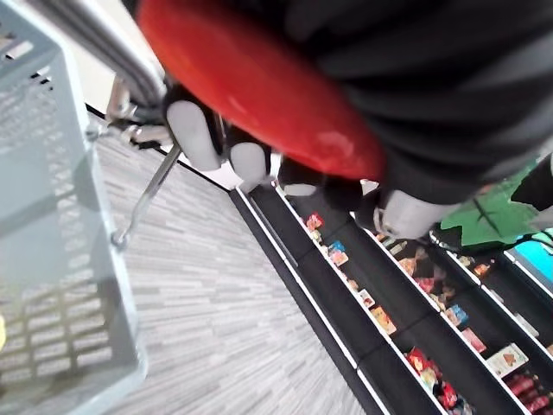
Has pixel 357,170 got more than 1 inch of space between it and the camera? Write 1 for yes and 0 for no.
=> 1
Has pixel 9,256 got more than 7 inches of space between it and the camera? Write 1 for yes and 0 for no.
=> 1
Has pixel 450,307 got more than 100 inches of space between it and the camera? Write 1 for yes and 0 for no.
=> 0
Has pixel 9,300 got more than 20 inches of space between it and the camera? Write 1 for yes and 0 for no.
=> 0
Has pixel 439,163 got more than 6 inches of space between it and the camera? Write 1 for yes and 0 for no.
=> 0
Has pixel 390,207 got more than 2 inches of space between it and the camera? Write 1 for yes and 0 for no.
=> 1
